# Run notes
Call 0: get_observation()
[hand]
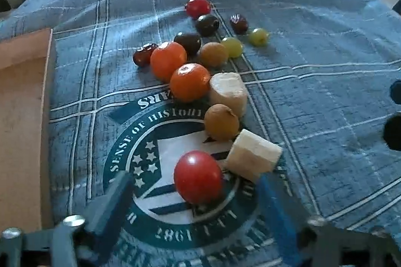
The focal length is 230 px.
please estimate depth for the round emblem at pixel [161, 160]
Approximately 6.6 inches
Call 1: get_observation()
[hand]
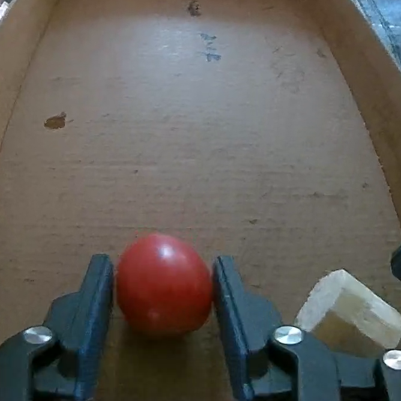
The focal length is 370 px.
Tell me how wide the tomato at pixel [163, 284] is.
Approximately 1.1 inches
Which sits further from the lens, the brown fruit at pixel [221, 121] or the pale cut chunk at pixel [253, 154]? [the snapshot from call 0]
The brown fruit
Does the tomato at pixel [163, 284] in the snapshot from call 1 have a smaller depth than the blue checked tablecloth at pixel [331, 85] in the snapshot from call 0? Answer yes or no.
Yes
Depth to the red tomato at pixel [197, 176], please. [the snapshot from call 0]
Approximately 5.2 inches
